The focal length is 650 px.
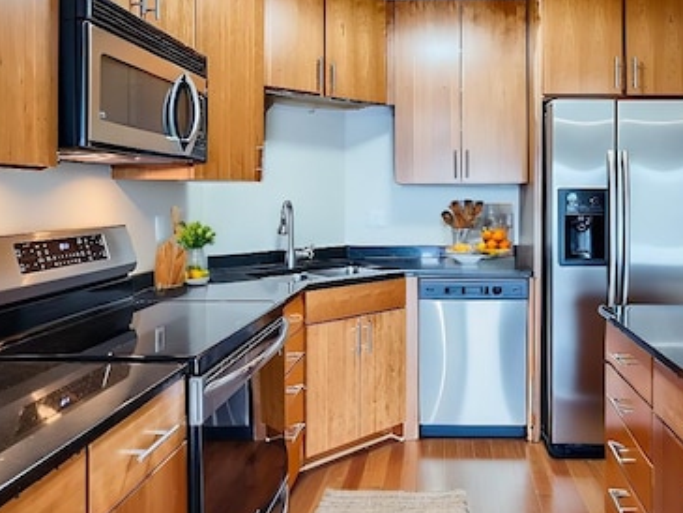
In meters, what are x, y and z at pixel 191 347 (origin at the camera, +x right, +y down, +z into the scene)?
(-0.36, 0.22, 1.70)

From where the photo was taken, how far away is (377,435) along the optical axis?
3.33m

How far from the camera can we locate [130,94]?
1819 millimetres

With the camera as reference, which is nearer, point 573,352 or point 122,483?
point 122,483

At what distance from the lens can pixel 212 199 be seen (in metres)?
3.31

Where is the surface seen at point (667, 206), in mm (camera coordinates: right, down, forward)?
(1557, -233, 2931)

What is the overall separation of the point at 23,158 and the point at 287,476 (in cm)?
152

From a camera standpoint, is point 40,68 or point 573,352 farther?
point 573,352

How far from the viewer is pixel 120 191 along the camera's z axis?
8.42 feet

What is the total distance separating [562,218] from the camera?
9.97 feet

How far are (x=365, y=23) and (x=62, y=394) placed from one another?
8.88 ft

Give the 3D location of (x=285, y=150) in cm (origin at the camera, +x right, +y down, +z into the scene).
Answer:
(-30, -59, 369)

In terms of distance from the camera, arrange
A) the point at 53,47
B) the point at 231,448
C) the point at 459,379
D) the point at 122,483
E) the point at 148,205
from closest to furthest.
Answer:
the point at 122,483, the point at 53,47, the point at 231,448, the point at 148,205, the point at 459,379

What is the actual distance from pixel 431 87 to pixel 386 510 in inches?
85.5

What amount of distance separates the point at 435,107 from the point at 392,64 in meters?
0.34

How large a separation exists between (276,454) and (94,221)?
3.29 feet

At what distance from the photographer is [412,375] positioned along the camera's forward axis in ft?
11.2

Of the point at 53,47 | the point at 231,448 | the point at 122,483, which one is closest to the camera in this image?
the point at 122,483

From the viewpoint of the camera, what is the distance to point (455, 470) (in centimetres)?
305

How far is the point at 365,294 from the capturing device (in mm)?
3178

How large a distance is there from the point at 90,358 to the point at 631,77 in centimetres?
273

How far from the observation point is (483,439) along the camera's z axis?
341cm

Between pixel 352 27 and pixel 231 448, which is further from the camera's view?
pixel 352 27
